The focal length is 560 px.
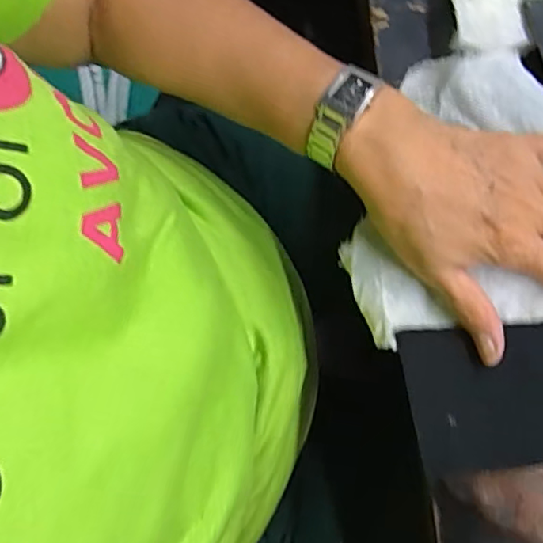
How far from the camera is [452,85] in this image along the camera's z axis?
1.001ft

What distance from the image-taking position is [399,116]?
279 mm

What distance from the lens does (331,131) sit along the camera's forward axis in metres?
0.28

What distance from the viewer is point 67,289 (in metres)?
0.23

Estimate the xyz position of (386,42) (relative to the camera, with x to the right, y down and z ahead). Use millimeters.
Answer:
(74, -148, 339)

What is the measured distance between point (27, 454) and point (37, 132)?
11.3 centimetres

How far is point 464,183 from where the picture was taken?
0.895ft

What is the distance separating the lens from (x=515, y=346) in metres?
0.30

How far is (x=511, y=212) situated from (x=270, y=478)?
22.9 cm

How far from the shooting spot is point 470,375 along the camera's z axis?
0.981 ft

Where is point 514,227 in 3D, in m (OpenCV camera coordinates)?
(0.126, -0.023, 0.275)

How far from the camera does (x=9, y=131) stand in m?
0.22

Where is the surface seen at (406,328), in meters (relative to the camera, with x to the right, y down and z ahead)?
(0.075, 0.030, 0.305)

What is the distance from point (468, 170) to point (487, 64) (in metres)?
0.08

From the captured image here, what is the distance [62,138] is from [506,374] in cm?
24.2

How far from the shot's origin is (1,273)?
0.21 meters
